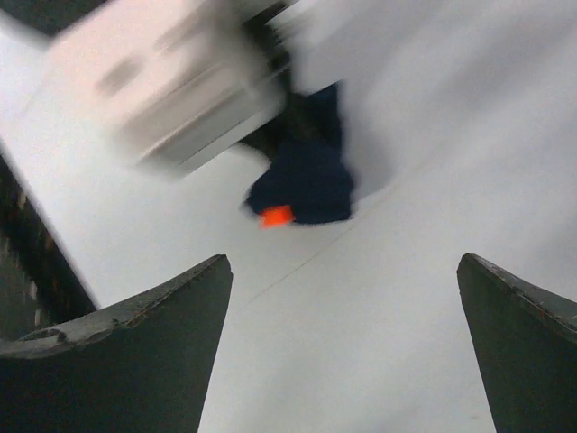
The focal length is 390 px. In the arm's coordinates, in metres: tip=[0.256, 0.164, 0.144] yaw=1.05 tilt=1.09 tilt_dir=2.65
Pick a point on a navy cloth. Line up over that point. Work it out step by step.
Navy cloth: pixel (306, 182)
Where the gripper would land: (355, 279)
Error right in the picture ≈ -0.028 m
Error up in the picture ≈ 0.058 m
Picture right, in the arm's axes = (cos(yaw), sin(yaw)) = (cos(1.05), sin(1.05)) = (0.498, 0.867)
Picture up, in the arm's axes = (-sin(yaw), cos(yaw)) = (-0.867, 0.498)
Move = error right × picture right + error up × picture up = -0.028 × (0.498, 0.867) + 0.058 × (-0.867, 0.498) = (-0.064, 0.005) m
Goal = tip + move = (0.256, 0.164) + (-0.064, 0.005) = (0.192, 0.169) m
Length of the move = √((-0.064)² + 0.005²) = 0.064 m
Lined up before the move (within 0.02 m)? 0.064 ≥ 0.02, so no
